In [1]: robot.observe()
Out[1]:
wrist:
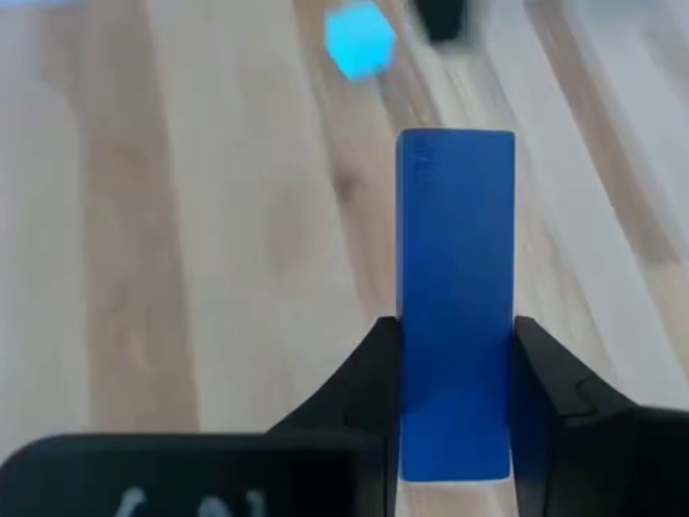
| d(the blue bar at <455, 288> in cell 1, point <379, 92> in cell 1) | 243 mm |
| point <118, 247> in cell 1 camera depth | 259 mm |
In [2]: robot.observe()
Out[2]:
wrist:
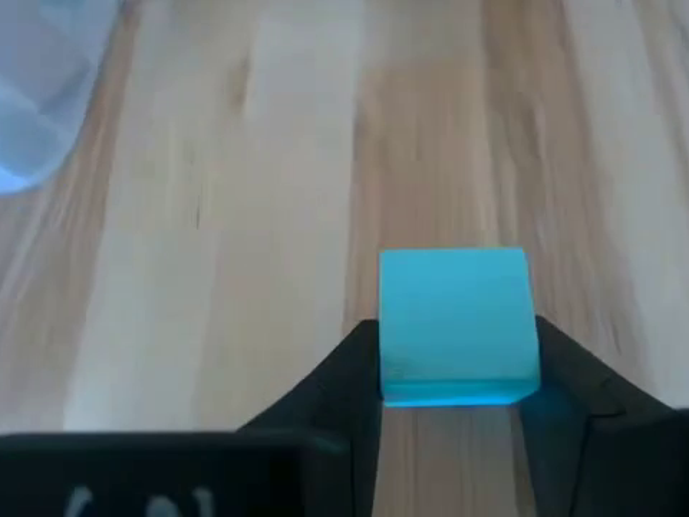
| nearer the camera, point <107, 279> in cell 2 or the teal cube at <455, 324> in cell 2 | The teal cube at <455, 324> in cell 2 |
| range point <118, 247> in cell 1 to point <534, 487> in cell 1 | 245 mm |
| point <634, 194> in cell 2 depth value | 116 mm |
